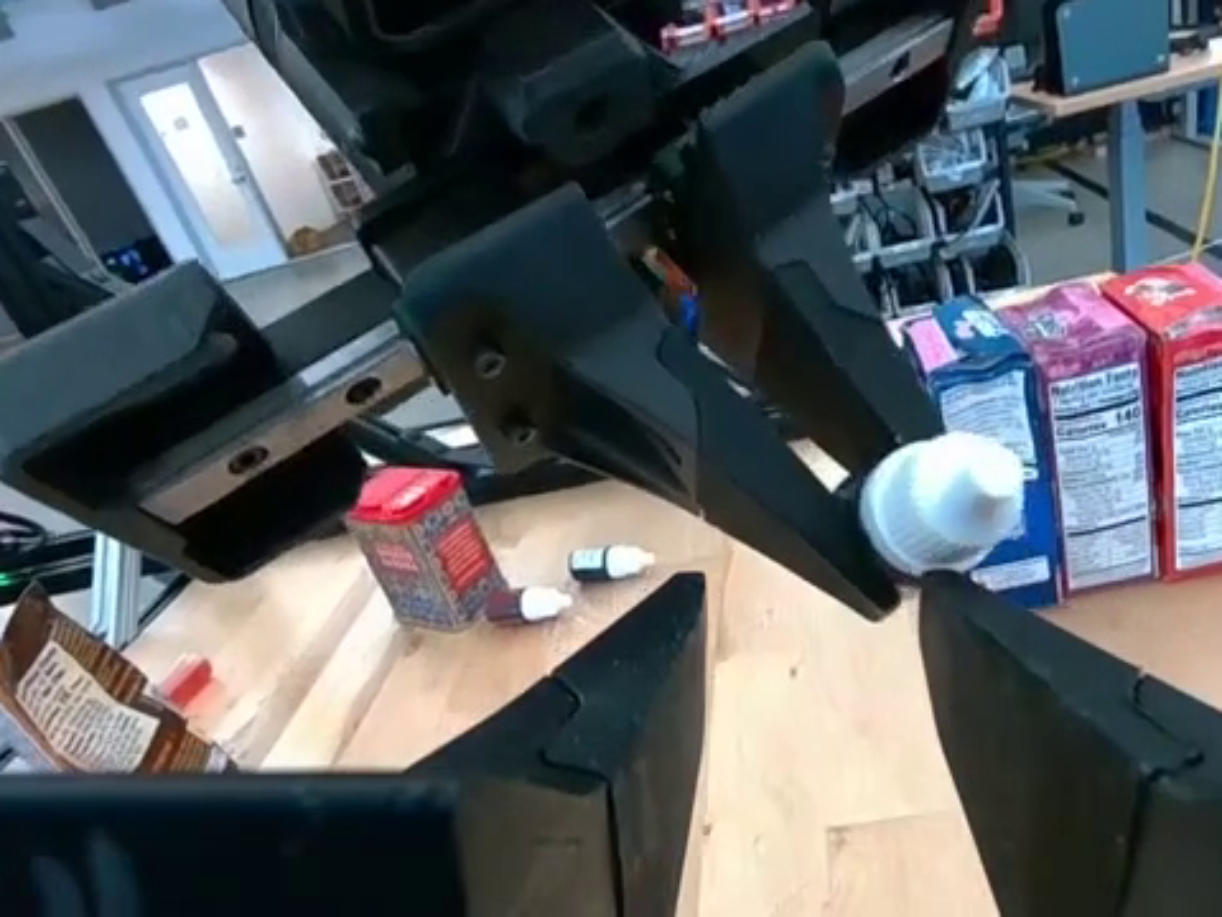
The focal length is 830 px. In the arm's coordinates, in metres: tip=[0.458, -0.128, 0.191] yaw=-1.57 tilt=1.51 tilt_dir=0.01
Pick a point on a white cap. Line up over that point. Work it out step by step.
White cap: pixel (945, 500)
Going straight down, the gripper lands: below the image
Gap right in the image ≈ 0.019 m
Gap up in the image ≈ -0.003 m
Image right, in the arm's axes = (cos(yaw), sin(yaw)) = (cos(-1.57), sin(-1.57)) = (0.001, -1.000)
Image up, in the arm's axes = (-sin(yaw), cos(yaw)) = (1.000, 0.001)
Move = gap right × image right + gap up × image up = 0.019 × (0.001, -1.000) + (-0.003) × (1.000, 0.001) = (-0.003, -0.019) m
Goal = tip + move = (0.458, -0.128) + (-0.003, -0.019) = (0.455, -0.147) m
Distance to move = √((-0.003)² + (-0.019)²) = 0.019 m
Already lined up (within 0.02 m)? 0.019 < 0.02, so yes
